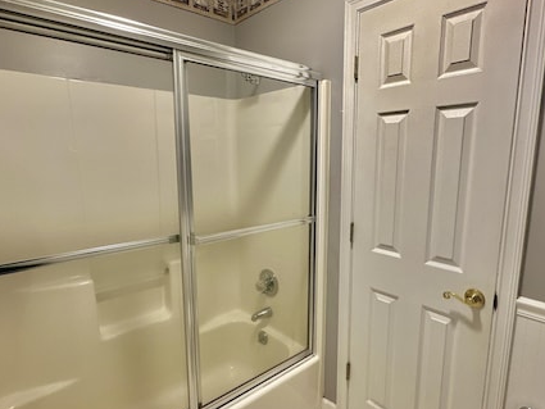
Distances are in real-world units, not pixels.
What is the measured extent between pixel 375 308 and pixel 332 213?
0.50 m

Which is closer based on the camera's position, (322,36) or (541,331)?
(541,331)

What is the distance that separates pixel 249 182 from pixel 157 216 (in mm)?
577

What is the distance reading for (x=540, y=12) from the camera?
0.93 metres

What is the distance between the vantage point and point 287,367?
1691 millimetres

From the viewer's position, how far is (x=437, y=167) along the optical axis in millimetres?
1204

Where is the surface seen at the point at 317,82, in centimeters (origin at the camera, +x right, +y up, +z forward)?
(23, 60, 159)

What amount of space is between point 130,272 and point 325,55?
1566 mm

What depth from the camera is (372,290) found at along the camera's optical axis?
4.86 feet

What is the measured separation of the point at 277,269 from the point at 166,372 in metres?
0.84

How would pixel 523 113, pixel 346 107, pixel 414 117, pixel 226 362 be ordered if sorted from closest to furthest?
1. pixel 523 113
2. pixel 414 117
3. pixel 346 107
4. pixel 226 362

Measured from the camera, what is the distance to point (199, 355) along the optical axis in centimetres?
145

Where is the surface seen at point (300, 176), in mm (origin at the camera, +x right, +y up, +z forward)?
(161, 154, 1767)

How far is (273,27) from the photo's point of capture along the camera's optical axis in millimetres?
1814

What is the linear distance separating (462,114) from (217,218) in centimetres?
129

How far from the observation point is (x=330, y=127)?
1597 mm

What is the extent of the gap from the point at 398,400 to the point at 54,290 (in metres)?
1.72

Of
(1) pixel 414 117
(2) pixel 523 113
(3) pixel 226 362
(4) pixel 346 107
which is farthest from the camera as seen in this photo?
(3) pixel 226 362

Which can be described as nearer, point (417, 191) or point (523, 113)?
point (523, 113)

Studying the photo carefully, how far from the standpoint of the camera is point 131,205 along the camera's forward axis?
5.99 feet

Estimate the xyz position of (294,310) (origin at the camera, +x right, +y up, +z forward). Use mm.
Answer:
(135, -634, 1882)

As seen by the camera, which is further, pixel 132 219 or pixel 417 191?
pixel 132 219

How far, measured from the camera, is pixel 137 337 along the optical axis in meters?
1.83
